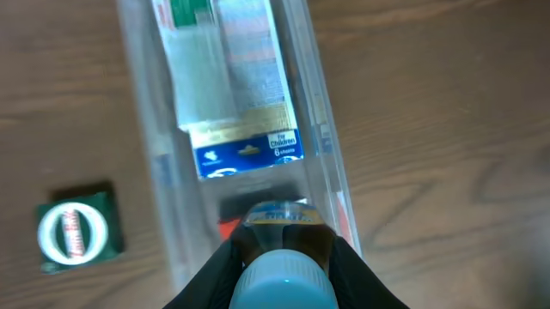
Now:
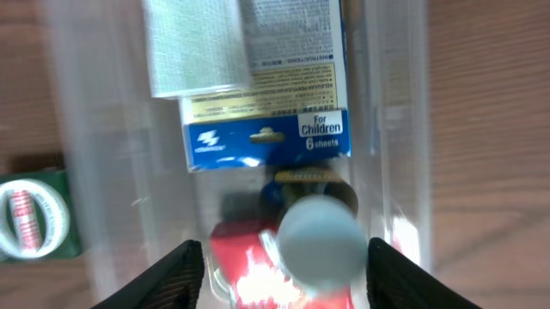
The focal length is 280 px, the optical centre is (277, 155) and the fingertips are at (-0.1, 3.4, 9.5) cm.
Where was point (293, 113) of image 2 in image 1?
[264, 134]
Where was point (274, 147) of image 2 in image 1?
[254, 157]
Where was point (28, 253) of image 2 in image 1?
[75, 260]
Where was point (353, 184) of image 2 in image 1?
[308, 176]
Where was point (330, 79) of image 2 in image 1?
[284, 112]
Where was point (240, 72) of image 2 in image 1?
[231, 110]
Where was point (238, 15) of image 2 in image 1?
[227, 75]
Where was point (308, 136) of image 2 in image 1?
[275, 147]
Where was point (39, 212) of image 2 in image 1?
[85, 226]
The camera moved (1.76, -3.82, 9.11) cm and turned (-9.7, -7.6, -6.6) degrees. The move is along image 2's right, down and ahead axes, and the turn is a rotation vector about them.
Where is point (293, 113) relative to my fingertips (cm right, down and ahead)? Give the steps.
Same point in image 1: (264, 134)
Lens distortion: small
Corrected for the turn = (264, 134) rotated by (9.7, 7.6, 6.6) degrees = (307, 86)
Parallax in y = 86 - 113 = -27 px
Pixels from centre = 86 - 155 = -69 px
Depth = (focal length * move down - pixels from centre * move ahead) / parallax = (280 * (-3.82) - (-69) * 9.11) / (-27) = (-1069.6 - (-628.59)) / (-27) = -441.01 / (-27) = 16.3 cm
Right of the camera = (x - centre x) * depth / focal length = (293 - 277) * 16.3 / 280 = 0.9 cm
Down from the camera = (y - centre y) * depth / focal length = (113 - 155) * 16.3 / 280 = -2.4 cm
Offset = (right, down, depth) - fingertips = (0.9, -2.4, 16.3) - (-0.1, 3.4, 9.5) = (1.0, -5.8, 6.8) cm
Between the fingers? no
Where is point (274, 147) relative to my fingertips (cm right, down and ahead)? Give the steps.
Same point in image 1: (254, 157)
Lens distortion: small
Corrected for the turn = (254, 157) rotated by (9.7, 7.6, 6.6) degrees = (294, 109)
Parallax in y = 109 - 147 = -38 px
Pixels from centre = 109 - 155 = -46 px
Depth = (focal length * move down - pixels from centre * move ahead) / parallax = (280 * (-3.82) - (-46) * 9.11) / (-38) = (-1069.6 - (-419.06)) / (-38) = -650.54 / (-38) = 17.1 cm
Right of the camera = (x - centre x) * depth / focal length = (274 - 277) * 17.1 / 280 = -0.2 cm
Down from the camera = (y - centre y) * depth / focal length = (147 - 155) * 17.1 / 280 = -0.5 cm
Offset = (right, down, depth) - fingertips = (-0.2, -0.5, 17.1) - (-0.1, 3.4, 9.5) = (-0.1, -3.9, 7.6) cm
Between the fingers? no
